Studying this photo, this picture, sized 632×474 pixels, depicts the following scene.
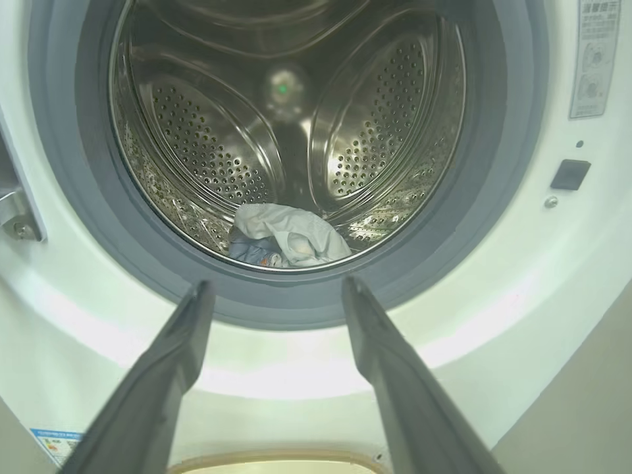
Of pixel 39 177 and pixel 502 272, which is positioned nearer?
pixel 39 177

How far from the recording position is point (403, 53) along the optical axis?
0.464 meters

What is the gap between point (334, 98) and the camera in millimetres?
487

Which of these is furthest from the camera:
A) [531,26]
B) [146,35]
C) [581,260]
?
[146,35]

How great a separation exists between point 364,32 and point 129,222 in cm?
39.4

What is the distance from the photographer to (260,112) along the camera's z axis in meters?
0.480

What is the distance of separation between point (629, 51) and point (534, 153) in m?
0.075

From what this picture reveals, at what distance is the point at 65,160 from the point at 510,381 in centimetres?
43.7

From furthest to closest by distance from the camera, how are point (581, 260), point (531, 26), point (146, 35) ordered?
point (146, 35), point (581, 260), point (531, 26)

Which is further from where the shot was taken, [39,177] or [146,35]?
[146,35]

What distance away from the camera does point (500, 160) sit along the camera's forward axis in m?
0.229

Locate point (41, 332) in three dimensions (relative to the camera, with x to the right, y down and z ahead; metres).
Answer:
(-0.228, 0.080, 0.246)

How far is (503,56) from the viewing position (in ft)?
0.635

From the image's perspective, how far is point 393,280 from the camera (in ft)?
0.929

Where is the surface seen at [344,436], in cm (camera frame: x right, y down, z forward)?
(3.2, 22.8, 37.8)

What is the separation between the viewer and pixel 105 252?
23.4 cm

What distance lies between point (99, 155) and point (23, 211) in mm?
65

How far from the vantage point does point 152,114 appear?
1.558ft

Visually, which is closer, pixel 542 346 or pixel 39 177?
pixel 39 177

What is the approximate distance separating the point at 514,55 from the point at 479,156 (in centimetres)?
6.8

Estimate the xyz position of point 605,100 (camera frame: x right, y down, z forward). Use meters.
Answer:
(0.185, -0.088, 0.213)

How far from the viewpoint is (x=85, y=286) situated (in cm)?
24.7

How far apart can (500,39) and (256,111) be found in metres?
0.359
